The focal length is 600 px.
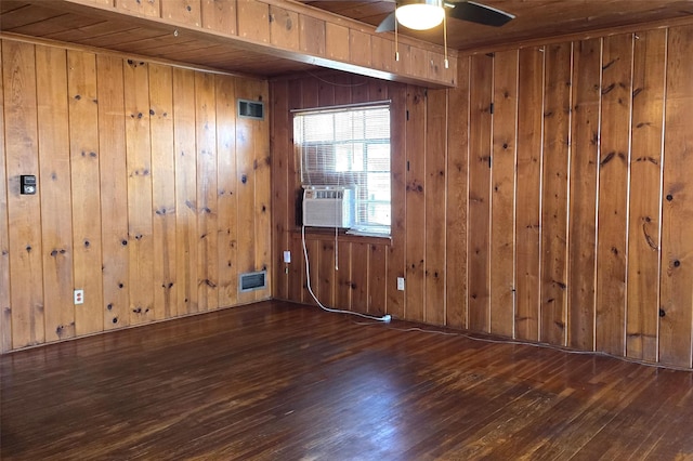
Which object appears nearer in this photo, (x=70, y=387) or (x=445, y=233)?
(x=70, y=387)

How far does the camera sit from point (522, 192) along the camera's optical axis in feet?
15.5

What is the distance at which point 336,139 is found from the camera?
5859 mm

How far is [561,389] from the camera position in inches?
144

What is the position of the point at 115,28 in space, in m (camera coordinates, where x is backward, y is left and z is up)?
(-4.20, 1.61, 1.41)

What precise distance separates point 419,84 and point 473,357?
220 centimetres

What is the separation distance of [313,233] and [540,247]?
2322 mm

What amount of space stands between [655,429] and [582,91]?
2.42 m

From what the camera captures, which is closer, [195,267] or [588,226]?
[588,226]

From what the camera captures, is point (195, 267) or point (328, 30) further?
point (195, 267)

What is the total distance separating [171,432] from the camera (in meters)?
3.06

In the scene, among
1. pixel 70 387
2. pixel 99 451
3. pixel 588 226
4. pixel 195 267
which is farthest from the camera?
pixel 195 267

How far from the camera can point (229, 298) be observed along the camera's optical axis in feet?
19.9

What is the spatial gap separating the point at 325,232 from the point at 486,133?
1919 millimetres

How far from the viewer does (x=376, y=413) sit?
3283 mm

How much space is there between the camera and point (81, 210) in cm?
484

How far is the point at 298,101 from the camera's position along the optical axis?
6094 millimetres

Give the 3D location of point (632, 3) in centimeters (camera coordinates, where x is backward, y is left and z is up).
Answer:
(-363, -172, 136)

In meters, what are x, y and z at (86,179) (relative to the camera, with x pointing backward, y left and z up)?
(-4.86, 2.09, 0.41)

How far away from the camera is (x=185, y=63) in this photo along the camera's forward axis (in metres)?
5.45

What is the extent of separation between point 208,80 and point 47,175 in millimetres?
1787

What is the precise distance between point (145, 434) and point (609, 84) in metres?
3.74

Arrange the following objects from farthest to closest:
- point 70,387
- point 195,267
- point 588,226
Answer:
point 195,267 → point 588,226 → point 70,387
